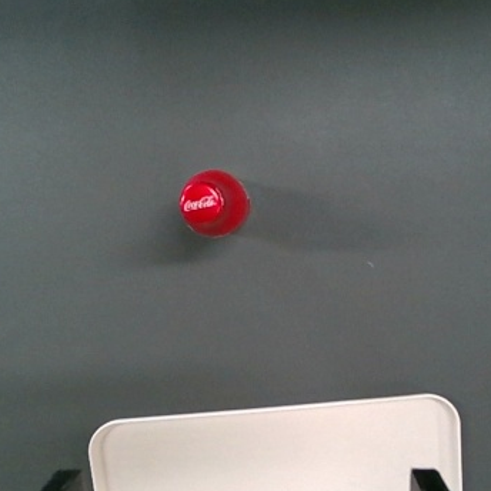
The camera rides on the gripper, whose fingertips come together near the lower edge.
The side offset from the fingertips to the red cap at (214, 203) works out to 1.3 inches to the left.
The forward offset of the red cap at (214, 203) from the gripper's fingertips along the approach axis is 8.7 inches.
